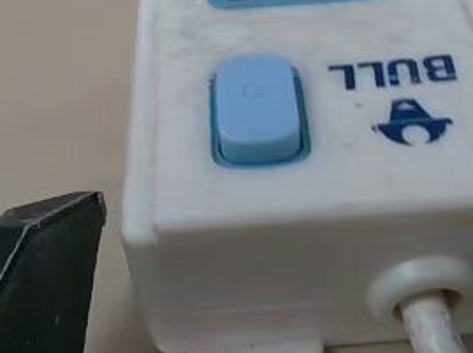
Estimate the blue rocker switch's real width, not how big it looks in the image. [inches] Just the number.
0.5

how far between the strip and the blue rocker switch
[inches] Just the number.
1.0

